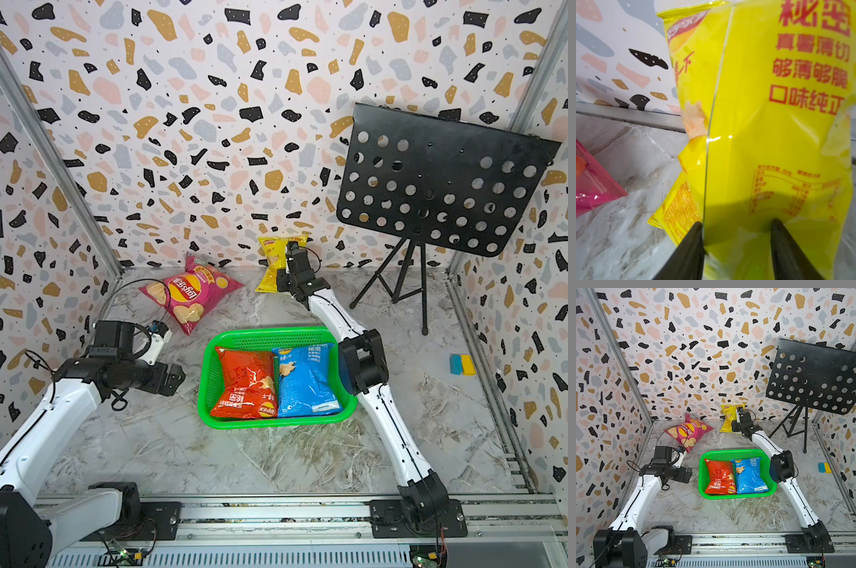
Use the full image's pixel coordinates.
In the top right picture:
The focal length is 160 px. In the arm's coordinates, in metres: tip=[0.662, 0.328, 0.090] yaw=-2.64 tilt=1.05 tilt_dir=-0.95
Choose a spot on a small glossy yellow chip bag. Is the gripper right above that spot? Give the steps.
Small glossy yellow chip bag: at (771, 121)
Where the gripper would land: (739, 228)
Gap right in the image ≈ 0.025 m
Gap up in the image ≈ 0.034 m
Image right, in the arm's axes = (cos(yaw), sin(yaw)) = (cos(-2.64), sin(-2.64)) = (-0.877, -0.481)
Image up, in the arm's axes = (-sin(yaw), cos(yaw)) = (0.481, -0.877)
Move = gap right × image right + gap up × image up = 0.025 × (-0.877, -0.481) + 0.034 × (0.481, -0.877) = (-0.006, -0.042) m
New position = tip + move = (0.662, 0.328) + (-0.006, -0.042) = (0.656, 0.286) m
Length of the move = √((-0.006)² + (-0.042)²) = 0.042 m
Lined up (within 0.02 m)? 0.042 ≥ 0.02, so no
